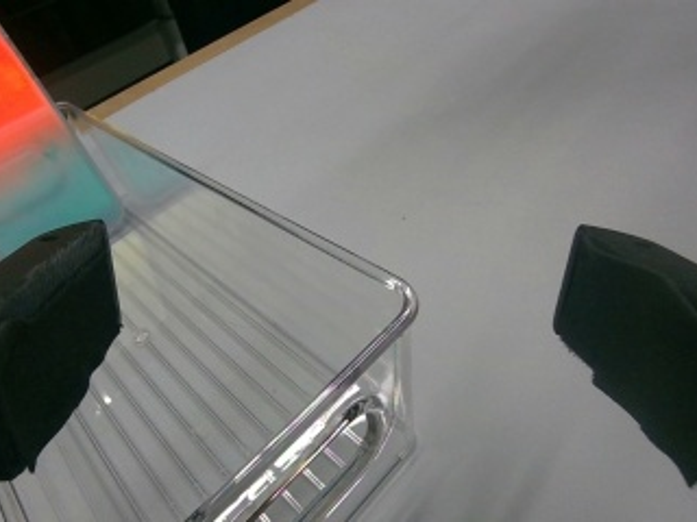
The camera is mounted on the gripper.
Answer this for the image: the point at (671, 201) closer to the camera than the point at (438, 403)?
A) No
B) Yes
Answer:
A)
What is the depth value of the point at (268, 85)?
A) 110.5 cm
B) 41.5 cm
C) 25.4 cm
D) 67.7 cm
Answer:
B)
I wonder if the point at (9, 362) is further away from the camera than the point at (177, 342).
A) Yes
B) No
Answer:
B)
please estimate depth for the point at (658, 116)
A) 55.3 cm
B) 29.5 cm
C) 15.8 cm
D) 103.5 cm
Answer:
B)
dist the point at (652, 386) to the point at (268, 85)?
A) 16.1 cm
B) 25.4 cm
C) 40.1 cm
D) 63.2 cm
Answer:
C)
What depth does the camera see the point at (652, 386) at?
A) 3.8 cm
B) 7.3 cm
C) 1.9 cm
Answer:
B)
